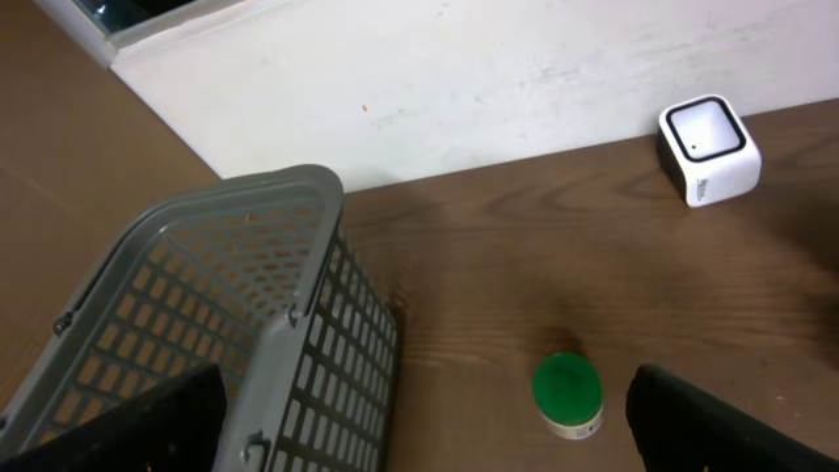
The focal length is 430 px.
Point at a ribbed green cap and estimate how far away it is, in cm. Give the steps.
Position in the image: (566, 382)
Edges: (568, 353), (568, 425)
Size in the image = 425 - 353 = 72 px
Physical size ≈ 6.8 cm
Distance = focal length · physical size / size in the image = 430 · 6.8 / 72 = 40.6 cm
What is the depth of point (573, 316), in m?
0.535
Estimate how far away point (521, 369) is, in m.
0.518
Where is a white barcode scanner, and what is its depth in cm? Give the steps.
Position in the image: (709, 155)
Edges: (690, 100), (723, 198)
Size in the image = √((723 - 690)² + (198 - 100)²) = 103 px
Physical size ≈ 13.5 cm
Distance = focal length · physical size / size in the image = 430 · 13.5 / 103 = 56.4 cm
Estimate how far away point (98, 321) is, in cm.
43.9
